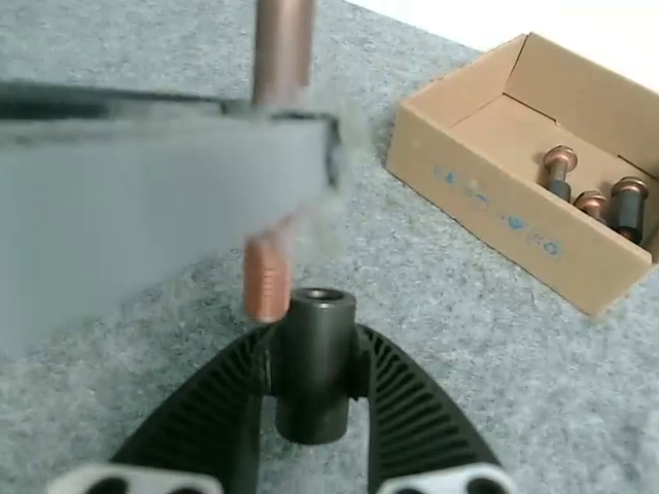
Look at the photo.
Going straight from pixel x=284, y=320 to the black sleeve at x=310, y=361 covers 12 millimetres.
The photo places the black sleeve at x=310, y=361 at a depth of 113 millimetres.
Straight-line distance, pixel x=37, y=54 to pixel x=338, y=153: 366 millimetres.
From the viewpoint of this photo, pixel x=628, y=399 is 220 millimetres away.
For pixel x=284, y=320 versus pixel x=348, y=87, the deeper object is pixel x=348, y=87.
From the viewpoint of this photo, pixel x=499, y=150 is 330 millimetres away.
The distance between the camera and pixel x=600, y=286 comes out to 235 millimetres.
